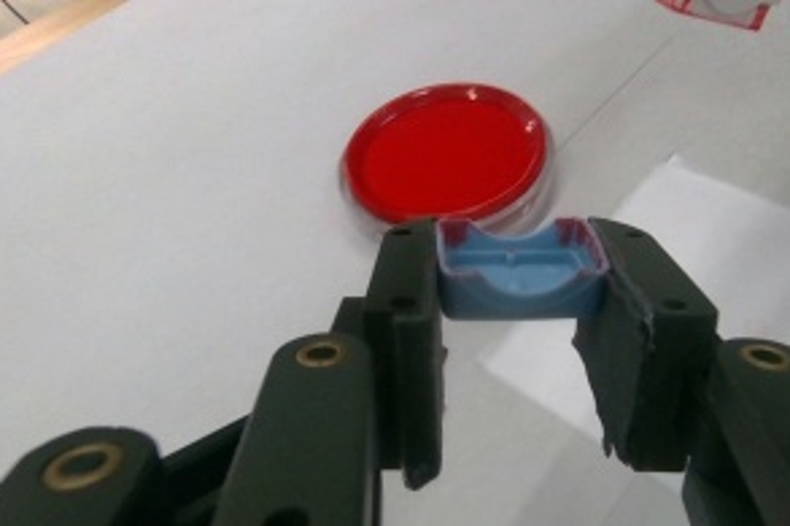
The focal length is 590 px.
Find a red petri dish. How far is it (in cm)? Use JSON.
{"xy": [446, 155], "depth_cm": 21.5}
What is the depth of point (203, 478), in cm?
7.0
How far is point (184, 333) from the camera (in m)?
0.200
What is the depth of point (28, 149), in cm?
27.3
